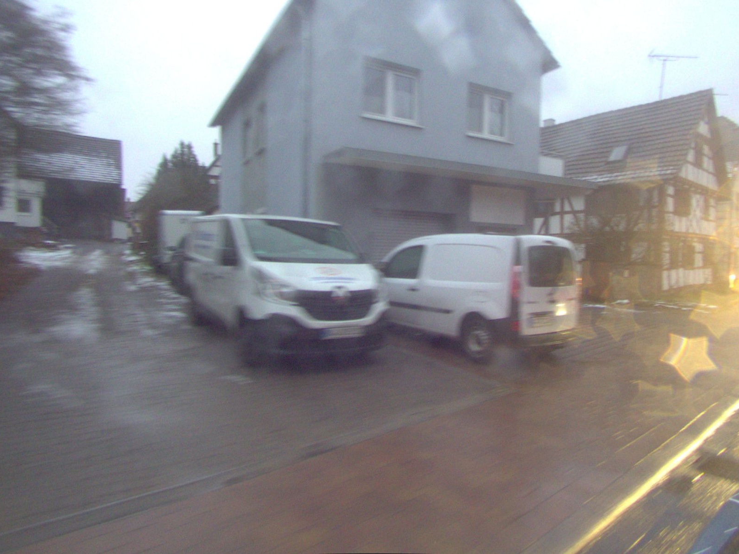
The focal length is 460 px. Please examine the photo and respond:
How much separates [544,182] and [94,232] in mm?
48818

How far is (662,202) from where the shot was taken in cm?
1820

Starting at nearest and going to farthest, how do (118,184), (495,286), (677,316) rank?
(495,286), (677,316), (118,184)

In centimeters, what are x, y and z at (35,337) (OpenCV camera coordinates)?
(-497, 87, 689)

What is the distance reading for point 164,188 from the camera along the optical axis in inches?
943

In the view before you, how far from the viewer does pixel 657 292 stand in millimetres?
17887

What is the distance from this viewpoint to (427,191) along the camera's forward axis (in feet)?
35.4

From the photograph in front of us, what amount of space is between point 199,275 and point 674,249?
19183 mm

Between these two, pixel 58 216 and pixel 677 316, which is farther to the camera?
pixel 58 216

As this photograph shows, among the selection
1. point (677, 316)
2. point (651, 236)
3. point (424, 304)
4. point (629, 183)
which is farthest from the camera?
point (629, 183)

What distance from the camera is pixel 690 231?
20.2 metres

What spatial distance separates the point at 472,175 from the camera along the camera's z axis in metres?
11.1

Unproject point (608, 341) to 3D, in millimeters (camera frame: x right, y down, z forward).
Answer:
(4307, 1120, 8205)

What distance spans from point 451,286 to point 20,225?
33310 mm

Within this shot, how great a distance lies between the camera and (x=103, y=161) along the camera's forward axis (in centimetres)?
4387

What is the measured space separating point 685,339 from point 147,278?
1609 cm

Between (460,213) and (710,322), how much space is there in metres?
7.07

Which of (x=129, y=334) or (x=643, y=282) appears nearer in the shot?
(x=129, y=334)

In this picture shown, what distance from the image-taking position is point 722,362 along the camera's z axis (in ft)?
22.8

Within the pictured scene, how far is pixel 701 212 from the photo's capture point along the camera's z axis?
20914mm

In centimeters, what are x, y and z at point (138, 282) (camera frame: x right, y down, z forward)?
(-758, 17, 1519)

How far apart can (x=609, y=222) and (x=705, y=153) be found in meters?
7.85

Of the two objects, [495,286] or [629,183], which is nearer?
[495,286]
